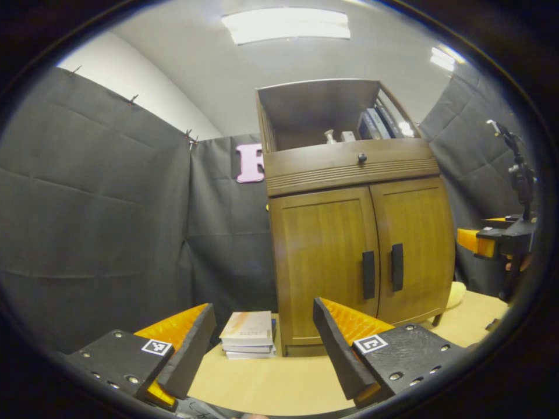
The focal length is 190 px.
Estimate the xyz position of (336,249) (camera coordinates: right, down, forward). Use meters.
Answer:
(0.126, 0.097, 0.385)

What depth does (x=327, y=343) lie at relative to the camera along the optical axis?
0.09 m

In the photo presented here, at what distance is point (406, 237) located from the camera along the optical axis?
36.9 centimetres

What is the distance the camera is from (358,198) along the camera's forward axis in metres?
0.39

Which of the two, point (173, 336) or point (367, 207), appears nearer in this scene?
point (173, 336)

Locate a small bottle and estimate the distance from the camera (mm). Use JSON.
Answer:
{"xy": [329, 135], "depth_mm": 654}

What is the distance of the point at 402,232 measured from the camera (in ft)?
1.23

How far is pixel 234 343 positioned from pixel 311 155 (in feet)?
1.88

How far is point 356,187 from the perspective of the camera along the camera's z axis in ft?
1.30

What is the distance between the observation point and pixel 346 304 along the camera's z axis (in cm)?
36.6

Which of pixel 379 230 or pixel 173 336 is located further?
pixel 379 230

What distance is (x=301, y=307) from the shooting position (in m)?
0.37

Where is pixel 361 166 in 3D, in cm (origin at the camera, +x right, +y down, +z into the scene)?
(19.4, -11.5, 39.9)

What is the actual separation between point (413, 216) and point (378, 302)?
0.25m

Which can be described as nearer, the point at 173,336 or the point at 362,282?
the point at 173,336

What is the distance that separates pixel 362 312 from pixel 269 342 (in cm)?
24.9

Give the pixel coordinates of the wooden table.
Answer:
(273,383)

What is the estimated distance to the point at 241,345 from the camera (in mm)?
360

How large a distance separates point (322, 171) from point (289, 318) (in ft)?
1.29
